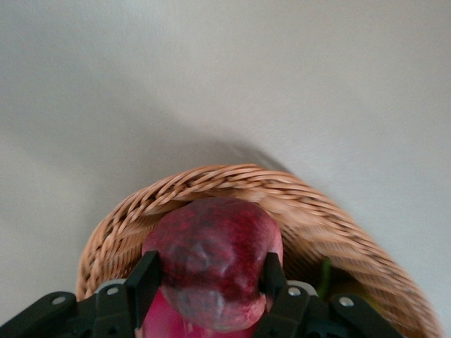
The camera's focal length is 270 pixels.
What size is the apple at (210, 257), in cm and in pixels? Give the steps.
Actual span: about 6.7 cm
Opposite edges: (188, 321), (231, 198)
Span in the image = sqrt((231 - 188)^2 + (321 - 198)^2) = 130 px
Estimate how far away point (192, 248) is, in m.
0.13
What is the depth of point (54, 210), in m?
0.26
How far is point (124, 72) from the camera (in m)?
0.24
